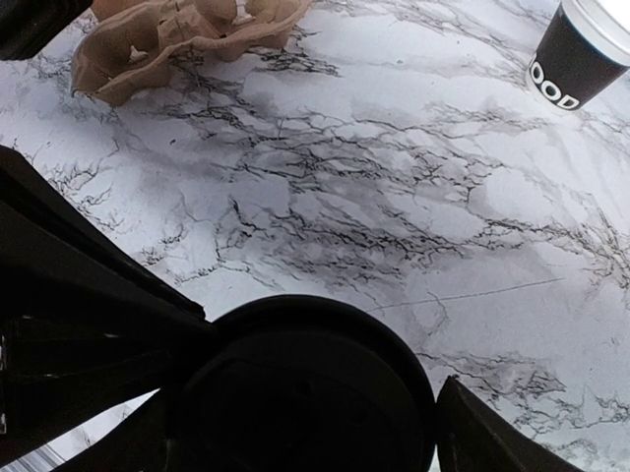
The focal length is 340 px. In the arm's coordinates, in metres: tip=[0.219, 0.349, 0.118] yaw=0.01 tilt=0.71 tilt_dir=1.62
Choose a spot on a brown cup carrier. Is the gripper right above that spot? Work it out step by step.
Brown cup carrier: pixel (121, 59)
Where the gripper would land: (310, 405)
Error right in the image ≈ -0.179 m
Error up in the image ≈ 0.254 m
Image right, in the arm's axes = (cos(yaw), sin(yaw)) = (cos(0.01), sin(0.01)) = (1.000, 0.010)
Image up, in the arm's axes = (-sin(yaw), cos(yaw)) = (-0.010, 1.000)
Move = error right · image right + error up · image up = -0.179 · (1.000, 0.010) + 0.254 · (-0.010, 1.000) = (-0.182, 0.252) m
New position = tip + move = (0.219, 0.349) + (-0.182, 0.252) = (0.037, 0.601) m
Length of the move = √((-0.182)² + 0.252²) = 0.311 m
Lined up (within 0.02 m)? 0.311 ≥ 0.02, so no
